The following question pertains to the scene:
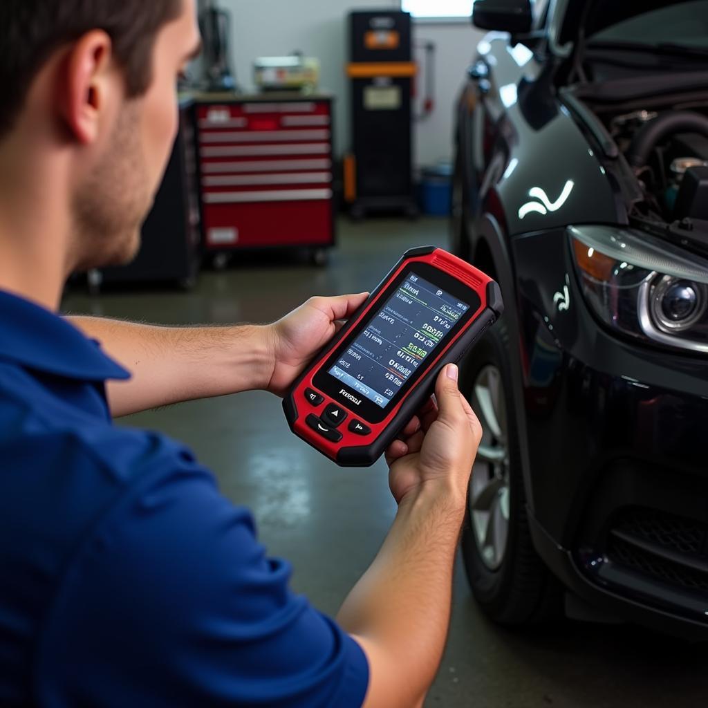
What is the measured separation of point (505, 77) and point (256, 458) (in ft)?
3.97

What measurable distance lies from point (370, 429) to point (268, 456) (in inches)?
65.1

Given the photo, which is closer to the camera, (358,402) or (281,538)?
(358,402)

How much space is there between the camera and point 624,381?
134 cm

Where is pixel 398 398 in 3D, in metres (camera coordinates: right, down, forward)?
(0.05, 0.05, 1.09)

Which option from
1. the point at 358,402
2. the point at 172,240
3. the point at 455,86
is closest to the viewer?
the point at 358,402

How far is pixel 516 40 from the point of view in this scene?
2.41 m

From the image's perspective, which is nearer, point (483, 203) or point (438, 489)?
point (438, 489)

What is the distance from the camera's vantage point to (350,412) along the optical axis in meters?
1.11

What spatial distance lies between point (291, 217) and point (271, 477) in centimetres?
264

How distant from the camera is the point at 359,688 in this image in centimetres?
64

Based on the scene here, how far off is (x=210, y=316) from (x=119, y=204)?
11.3 feet

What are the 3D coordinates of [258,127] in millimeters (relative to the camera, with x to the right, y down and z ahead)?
(-482, -1149, 4867)

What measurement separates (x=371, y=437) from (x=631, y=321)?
498 millimetres

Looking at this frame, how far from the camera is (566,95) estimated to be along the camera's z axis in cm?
188

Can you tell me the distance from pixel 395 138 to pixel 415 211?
0.51 m

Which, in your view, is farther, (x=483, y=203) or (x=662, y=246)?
(x=483, y=203)

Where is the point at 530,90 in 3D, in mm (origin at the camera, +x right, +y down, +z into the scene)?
(382, -570, 2072)

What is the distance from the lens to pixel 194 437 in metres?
2.84

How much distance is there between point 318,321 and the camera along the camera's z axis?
1.22m

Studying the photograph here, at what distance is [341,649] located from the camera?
0.64 m

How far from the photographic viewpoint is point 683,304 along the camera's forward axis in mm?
1359

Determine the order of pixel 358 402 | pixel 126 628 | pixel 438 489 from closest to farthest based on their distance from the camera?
pixel 126 628
pixel 438 489
pixel 358 402
